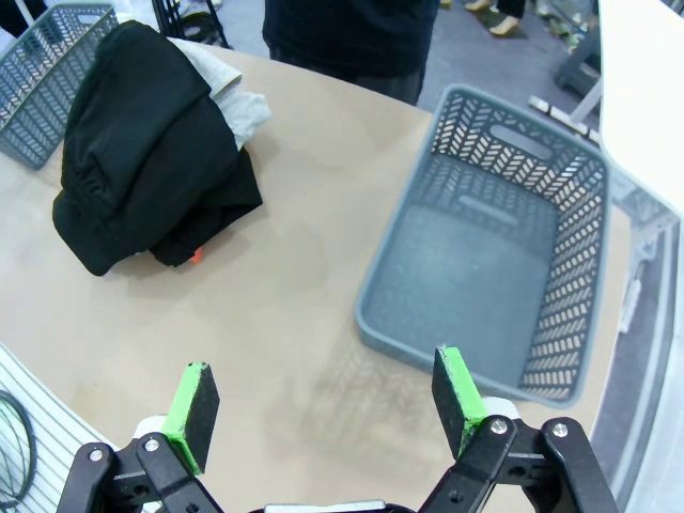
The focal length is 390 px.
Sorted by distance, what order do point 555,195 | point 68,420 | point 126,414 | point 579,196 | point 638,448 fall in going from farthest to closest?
point 638,448, point 68,420, point 555,195, point 579,196, point 126,414

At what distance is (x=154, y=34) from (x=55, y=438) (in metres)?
0.640

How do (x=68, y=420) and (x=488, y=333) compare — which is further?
(x=68, y=420)

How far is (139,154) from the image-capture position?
1.049 feet

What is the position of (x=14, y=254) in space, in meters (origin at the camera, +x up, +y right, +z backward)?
(0.017, -0.506, -0.448)

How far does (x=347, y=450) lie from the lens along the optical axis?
38.8 centimetres

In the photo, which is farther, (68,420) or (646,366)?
(646,366)

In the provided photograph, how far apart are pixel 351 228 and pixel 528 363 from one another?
0.269 metres

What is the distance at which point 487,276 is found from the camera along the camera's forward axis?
45.3 centimetres

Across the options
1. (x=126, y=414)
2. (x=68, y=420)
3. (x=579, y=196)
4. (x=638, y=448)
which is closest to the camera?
(x=126, y=414)

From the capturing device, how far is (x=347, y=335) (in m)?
0.430

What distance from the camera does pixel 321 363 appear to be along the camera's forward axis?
0.419m

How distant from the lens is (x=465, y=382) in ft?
0.363

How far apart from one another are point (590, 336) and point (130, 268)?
20.66 inches

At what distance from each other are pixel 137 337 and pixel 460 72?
189.7cm

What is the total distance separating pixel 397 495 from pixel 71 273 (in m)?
0.498

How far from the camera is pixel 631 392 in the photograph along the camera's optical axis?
123.9 centimetres

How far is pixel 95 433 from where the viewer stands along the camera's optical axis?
50.3 centimetres

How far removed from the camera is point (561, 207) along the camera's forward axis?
476 mm

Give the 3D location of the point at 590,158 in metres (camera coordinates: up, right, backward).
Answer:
(0.129, 0.300, -0.389)

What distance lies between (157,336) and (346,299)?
22.9cm

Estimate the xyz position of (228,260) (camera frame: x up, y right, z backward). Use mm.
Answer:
(7, -136, -455)
